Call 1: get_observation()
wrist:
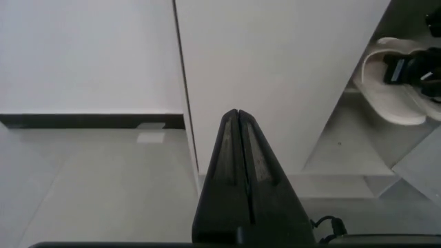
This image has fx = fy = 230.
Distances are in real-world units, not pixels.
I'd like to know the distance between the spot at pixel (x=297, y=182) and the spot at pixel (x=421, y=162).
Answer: 9.1 in
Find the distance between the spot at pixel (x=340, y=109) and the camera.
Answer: 21.6 in
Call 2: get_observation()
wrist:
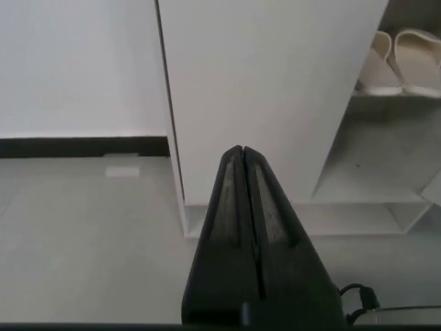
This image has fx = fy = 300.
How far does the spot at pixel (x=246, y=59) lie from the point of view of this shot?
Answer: 12.3 in
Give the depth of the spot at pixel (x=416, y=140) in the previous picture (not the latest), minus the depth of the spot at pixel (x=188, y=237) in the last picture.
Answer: -5.3 in
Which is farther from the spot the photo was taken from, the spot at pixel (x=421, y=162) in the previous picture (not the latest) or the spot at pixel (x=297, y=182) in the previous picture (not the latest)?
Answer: the spot at pixel (x=297, y=182) in the previous picture (not the latest)
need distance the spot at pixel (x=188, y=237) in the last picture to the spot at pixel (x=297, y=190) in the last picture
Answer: 8.0 in
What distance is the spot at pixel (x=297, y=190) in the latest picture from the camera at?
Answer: 18.8 in
